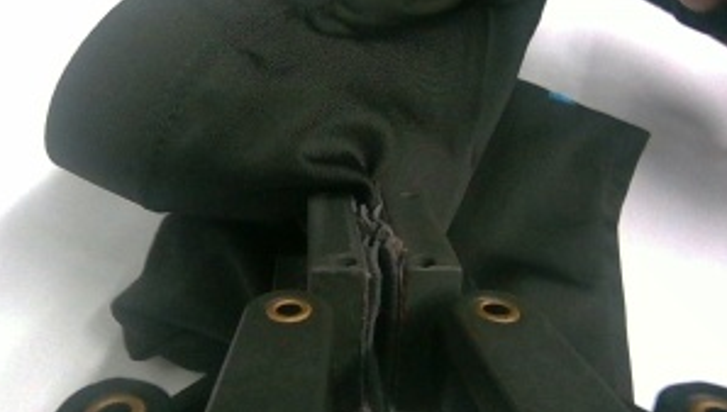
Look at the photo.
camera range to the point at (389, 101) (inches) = 5.3
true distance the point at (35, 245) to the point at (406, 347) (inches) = 4.9
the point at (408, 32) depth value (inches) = 6.1
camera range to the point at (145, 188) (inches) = 4.3
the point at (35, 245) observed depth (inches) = 5.8
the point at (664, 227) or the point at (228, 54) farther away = point at (664, 227)
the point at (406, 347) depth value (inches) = 3.1
